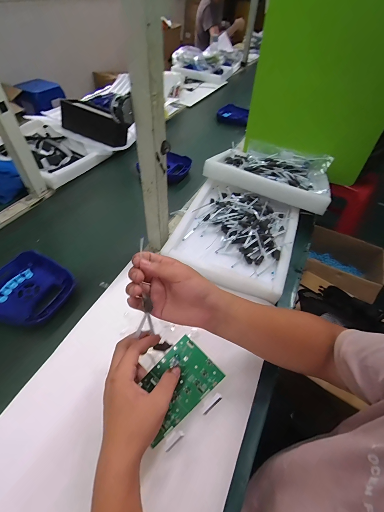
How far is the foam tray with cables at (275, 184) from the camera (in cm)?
78.6
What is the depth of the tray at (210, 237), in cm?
65.9
